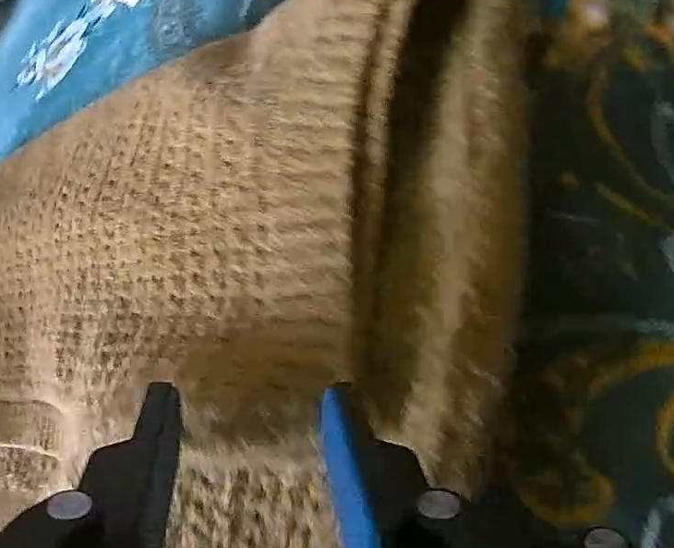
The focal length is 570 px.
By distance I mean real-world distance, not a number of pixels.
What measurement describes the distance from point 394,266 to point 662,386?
0.082 meters

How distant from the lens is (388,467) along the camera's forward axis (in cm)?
9.3

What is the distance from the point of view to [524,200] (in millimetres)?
152

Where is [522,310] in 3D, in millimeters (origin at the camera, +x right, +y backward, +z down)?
(53, -156, 10)

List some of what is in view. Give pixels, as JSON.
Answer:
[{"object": "sweater", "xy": [211, 189]}]

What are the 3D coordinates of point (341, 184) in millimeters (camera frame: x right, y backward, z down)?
(1, -157, -25)

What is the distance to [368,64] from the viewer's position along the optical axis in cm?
16.0

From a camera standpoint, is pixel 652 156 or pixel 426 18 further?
pixel 426 18

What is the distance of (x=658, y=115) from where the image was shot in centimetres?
14.9

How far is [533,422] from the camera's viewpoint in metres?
0.143

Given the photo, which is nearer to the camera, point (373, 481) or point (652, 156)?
point (373, 481)

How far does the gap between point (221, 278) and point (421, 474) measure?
0.101 m

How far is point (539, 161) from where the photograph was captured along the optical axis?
168 mm

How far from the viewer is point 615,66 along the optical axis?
164 millimetres

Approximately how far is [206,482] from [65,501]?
9.1cm

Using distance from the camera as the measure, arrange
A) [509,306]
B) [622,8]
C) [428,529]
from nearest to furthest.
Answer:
[428,529]
[509,306]
[622,8]

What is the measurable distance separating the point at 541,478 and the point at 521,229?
6.6cm

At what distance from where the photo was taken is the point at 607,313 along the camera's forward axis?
141 millimetres
